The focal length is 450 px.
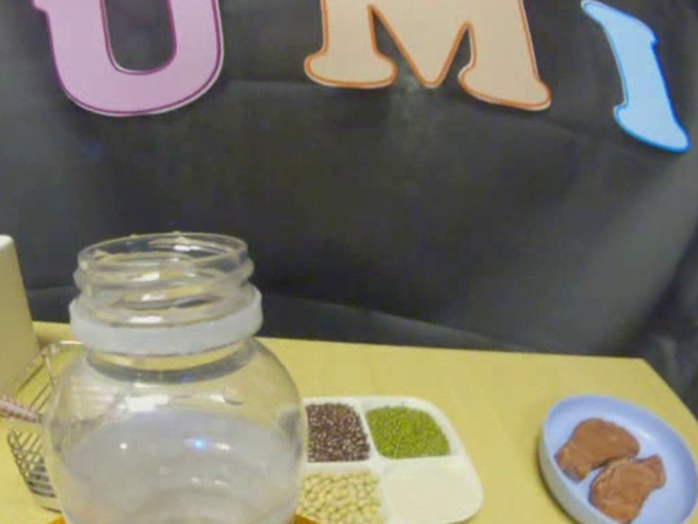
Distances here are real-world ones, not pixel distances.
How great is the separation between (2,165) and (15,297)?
14.36 inches

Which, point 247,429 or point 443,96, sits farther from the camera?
point 443,96

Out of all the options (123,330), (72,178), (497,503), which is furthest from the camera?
(72,178)

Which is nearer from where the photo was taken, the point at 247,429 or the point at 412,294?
the point at 247,429

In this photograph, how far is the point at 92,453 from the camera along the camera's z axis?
0.070 metres

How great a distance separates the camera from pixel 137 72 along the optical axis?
537mm

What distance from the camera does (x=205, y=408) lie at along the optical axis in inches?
3.14

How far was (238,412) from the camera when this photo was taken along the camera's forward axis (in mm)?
83

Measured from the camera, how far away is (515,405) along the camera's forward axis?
17.05 inches

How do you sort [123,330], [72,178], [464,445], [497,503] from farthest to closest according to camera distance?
[72,178] > [464,445] > [497,503] > [123,330]

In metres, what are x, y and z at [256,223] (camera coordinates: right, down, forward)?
(-0.123, -0.061, 0.616)

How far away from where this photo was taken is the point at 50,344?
42.7cm

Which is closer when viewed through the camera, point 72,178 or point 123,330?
point 123,330

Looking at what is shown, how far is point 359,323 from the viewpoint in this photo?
2.187ft

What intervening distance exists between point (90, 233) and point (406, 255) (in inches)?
18.54

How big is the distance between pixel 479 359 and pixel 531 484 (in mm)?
199

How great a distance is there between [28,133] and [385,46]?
1.772ft

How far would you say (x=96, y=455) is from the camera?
6.9cm

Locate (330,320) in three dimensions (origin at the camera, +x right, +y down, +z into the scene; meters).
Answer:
(-0.027, 0.098, 0.666)

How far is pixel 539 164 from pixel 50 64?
707 millimetres

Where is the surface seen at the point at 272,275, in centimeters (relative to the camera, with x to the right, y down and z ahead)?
(-10.9, 2.1, 64.3)

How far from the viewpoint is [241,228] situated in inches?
24.34

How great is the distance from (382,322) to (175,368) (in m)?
0.597
